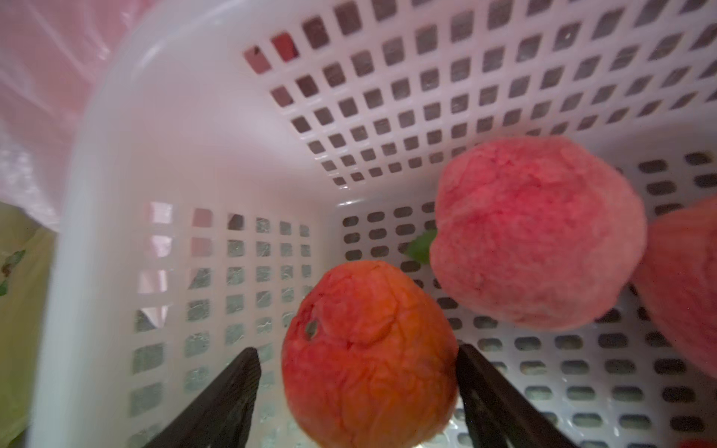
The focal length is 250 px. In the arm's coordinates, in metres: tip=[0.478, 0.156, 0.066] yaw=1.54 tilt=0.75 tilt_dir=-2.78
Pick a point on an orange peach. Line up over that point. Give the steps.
Orange peach: pixel (368, 353)
Where the gripper would land: (355, 362)
Offset right in the picture ≈ 0.010 m
Offset up in the picture ≈ 0.007 m
Picture right, in the arm's axes = (cos(yaw), sin(yaw)) = (cos(1.54), sin(1.54)) = (0.031, 1.000)
Picture up, in the arm's axes = (-sin(yaw), cos(yaw)) = (-1.000, 0.031)
Move = offset right × picture right + offset up × picture up = 0.010 × (0.031, 1.000) + 0.007 × (-1.000, 0.031) = (-0.007, 0.010) m
Goal = tip + move = (0.478, 0.156) + (-0.007, 0.010) = (0.471, 0.166) m
Distance to move = √((-0.007)² + 0.010²) = 0.012 m
Lined up before the move (within 0.02 m)? 0.012 < 0.02, so yes
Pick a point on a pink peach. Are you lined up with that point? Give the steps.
Pink peach: pixel (534, 232)
Where the gripper would land: (355, 362)
Offset right in the picture ≈ 0.059 m
Offset up in the picture ≈ 0.042 m
Picture right, in the arm's axes = (cos(yaw), sin(yaw)) = (cos(1.54), sin(1.54)) = (0.031, 1.000)
Picture up, in the arm's axes = (-sin(yaw), cos(yaw)) = (-1.000, 0.031)
Move = offset right × picture right + offset up × picture up = 0.059 × (0.031, 1.000) + 0.042 × (-1.000, 0.031) = (-0.040, 0.060) m
Goal = tip + move = (0.478, 0.156) + (-0.040, 0.060) = (0.438, 0.216) m
Distance to move = √((-0.040)² + 0.060²) = 0.072 m
Lined up (within 0.02 m)? 0.072 ≥ 0.02, so no
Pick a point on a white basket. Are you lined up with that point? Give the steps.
White basket: pixel (77, 232)
Where the gripper would land: (355, 362)
Offset right in the picture ≈ -0.070 m
Offset up in the picture ≈ 0.042 m
Picture right, in the arm's axes = (cos(yaw), sin(yaw)) = (cos(1.54), sin(1.54)) = (0.031, 1.000)
Picture up, in the arm's axes = (-sin(yaw), cos(yaw)) = (-1.000, 0.031)
Move = offset right × picture right + offset up × picture up = -0.070 × (0.031, 1.000) + 0.042 × (-1.000, 0.031) = (-0.044, -0.069) m
Goal = tip + move = (0.478, 0.156) + (-0.044, -0.069) = (0.434, 0.087) m
Distance to move = √((-0.044)² + (-0.069)²) = 0.082 m
Lined up (within 0.02 m)? 0.082 ≥ 0.02, so no
